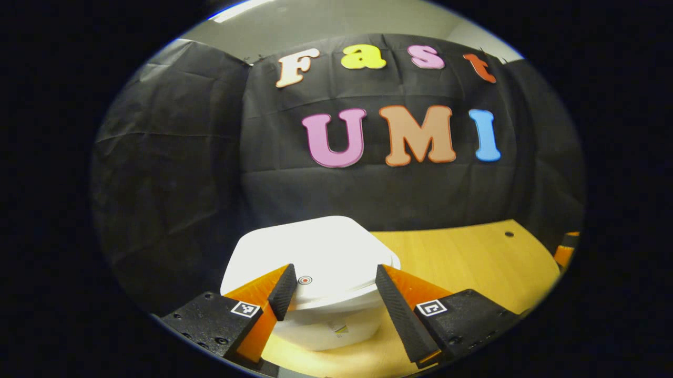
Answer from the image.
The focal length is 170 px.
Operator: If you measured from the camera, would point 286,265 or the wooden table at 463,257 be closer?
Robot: Point 286,265.
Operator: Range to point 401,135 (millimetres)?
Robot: Approx. 653 mm.
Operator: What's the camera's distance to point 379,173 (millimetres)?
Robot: Approx. 732 mm.
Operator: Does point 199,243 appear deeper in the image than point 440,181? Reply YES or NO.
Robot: NO.
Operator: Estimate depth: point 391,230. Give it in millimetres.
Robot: Approx. 788 mm.
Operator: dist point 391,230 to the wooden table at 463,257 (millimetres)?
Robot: Approx. 424 mm.
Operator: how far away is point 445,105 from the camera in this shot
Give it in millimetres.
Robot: Approx. 545 mm.
